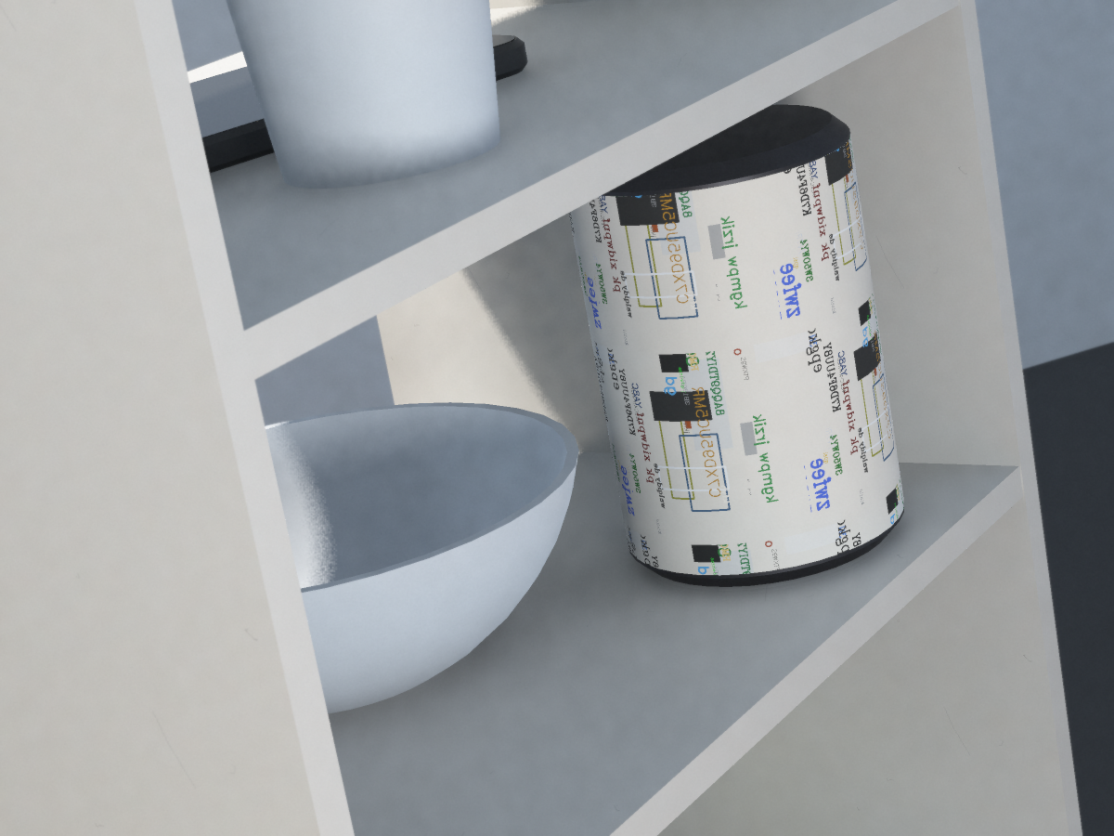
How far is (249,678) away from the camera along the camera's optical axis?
468 millimetres

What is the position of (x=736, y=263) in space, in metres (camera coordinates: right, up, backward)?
(0.044, 0.038, -0.644)

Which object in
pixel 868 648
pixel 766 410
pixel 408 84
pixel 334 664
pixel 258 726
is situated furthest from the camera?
pixel 868 648

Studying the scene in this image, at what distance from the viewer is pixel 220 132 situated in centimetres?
59.9

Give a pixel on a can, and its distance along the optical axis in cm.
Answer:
(743,355), 65.1 cm

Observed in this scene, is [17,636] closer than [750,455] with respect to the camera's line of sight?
Yes

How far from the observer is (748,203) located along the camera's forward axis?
25.22 inches

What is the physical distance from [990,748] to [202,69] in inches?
11.72

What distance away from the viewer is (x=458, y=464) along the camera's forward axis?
710 millimetres

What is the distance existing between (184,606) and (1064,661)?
2.969 metres

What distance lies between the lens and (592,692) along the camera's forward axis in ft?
2.057

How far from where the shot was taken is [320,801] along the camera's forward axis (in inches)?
18.60

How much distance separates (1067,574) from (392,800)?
311.2 centimetres

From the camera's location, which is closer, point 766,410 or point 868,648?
point 766,410

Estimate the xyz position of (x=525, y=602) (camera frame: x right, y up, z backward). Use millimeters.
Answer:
(-8, -48, -691)

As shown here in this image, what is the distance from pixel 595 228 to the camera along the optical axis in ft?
2.158

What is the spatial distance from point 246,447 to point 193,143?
53mm

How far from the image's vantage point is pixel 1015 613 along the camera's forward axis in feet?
2.430
